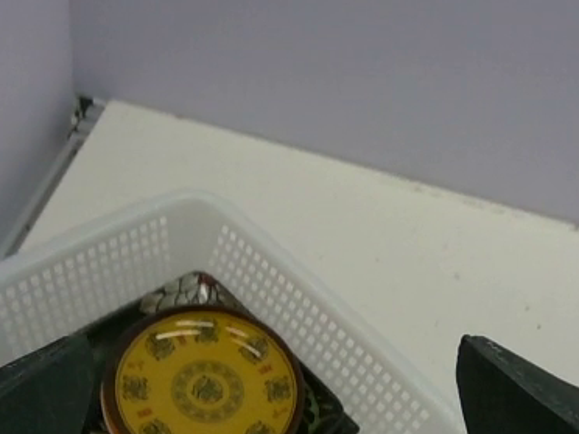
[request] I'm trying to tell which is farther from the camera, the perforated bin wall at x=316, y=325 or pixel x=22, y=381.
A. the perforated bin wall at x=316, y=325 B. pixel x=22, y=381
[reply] A
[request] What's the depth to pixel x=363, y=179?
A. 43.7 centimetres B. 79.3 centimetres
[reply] B
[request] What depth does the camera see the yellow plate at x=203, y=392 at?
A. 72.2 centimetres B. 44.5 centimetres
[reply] B
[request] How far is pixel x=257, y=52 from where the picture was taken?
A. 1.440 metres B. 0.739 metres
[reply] B
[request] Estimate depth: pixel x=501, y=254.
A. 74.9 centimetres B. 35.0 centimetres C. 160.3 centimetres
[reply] A
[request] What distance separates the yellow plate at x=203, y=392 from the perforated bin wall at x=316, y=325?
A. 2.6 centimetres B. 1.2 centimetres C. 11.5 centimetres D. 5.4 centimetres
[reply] C
